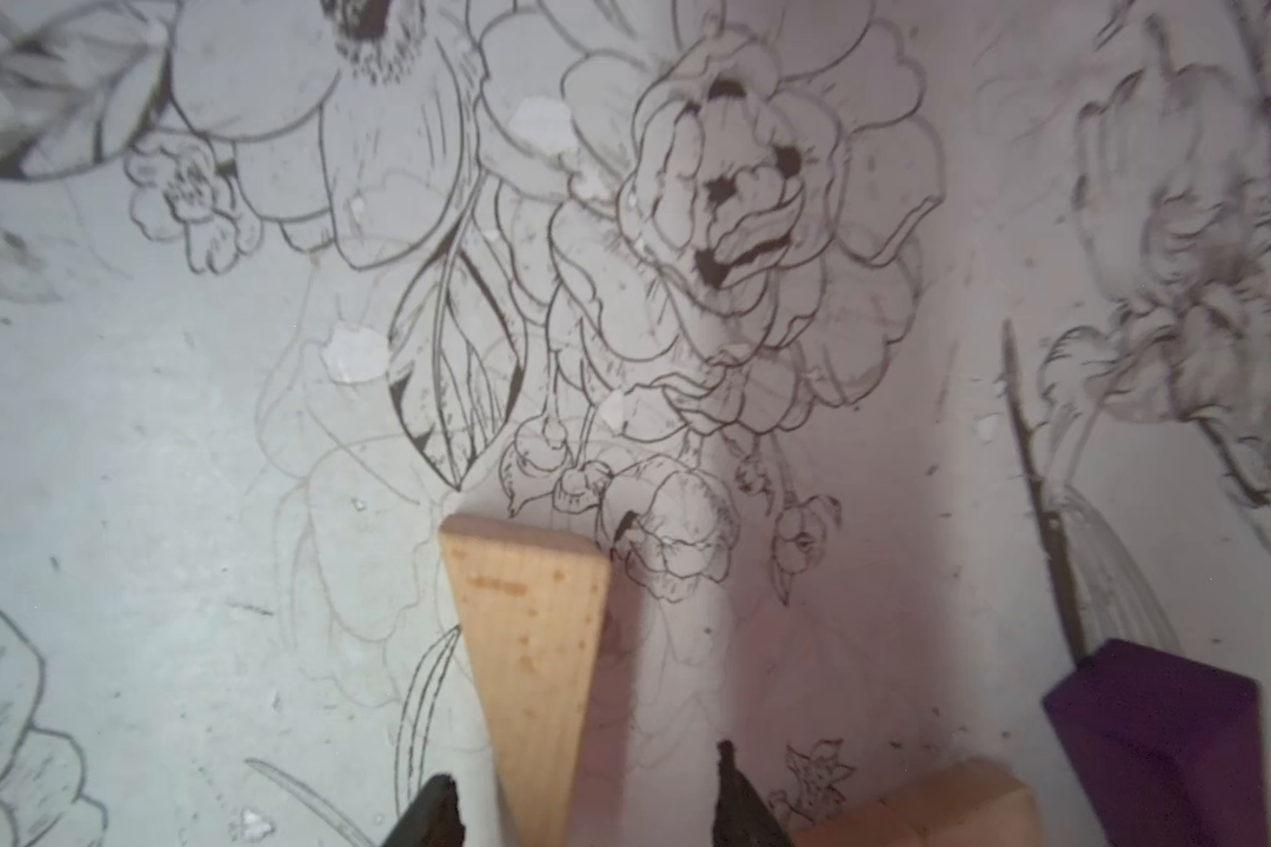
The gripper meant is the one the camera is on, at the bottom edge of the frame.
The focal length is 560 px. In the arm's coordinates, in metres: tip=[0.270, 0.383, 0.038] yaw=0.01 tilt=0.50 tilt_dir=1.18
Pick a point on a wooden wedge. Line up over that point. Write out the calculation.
Wooden wedge: pixel (537, 658)
Spot straight below the gripper: (590, 808)
Error right in the image ≈ -0.010 m
Error up in the image ≈ 0.026 m
Image right, in the arm's axes = (cos(yaw), sin(yaw)) = (cos(0.01), sin(0.01)) = (1.000, 0.010)
Image up, in the arm's axes = (-sin(yaw), cos(yaw)) = (-0.010, 1.000)
Move = error right × image right + error up × image up = -0.010 × (1.000, 0.010) + 0.026 × (-0.010, 1.000) = (-0.010, 0.026) m
New position = tip + move = (0.270, 0.383) + (-0.010, 0.026) = (0.260, 0.409) m
Distance to move = √((-0.010)² + 0.026²) = 0.028 m
Lined up to begin with (within 0.02 m)? 0.028 ≥ 0.02, so no
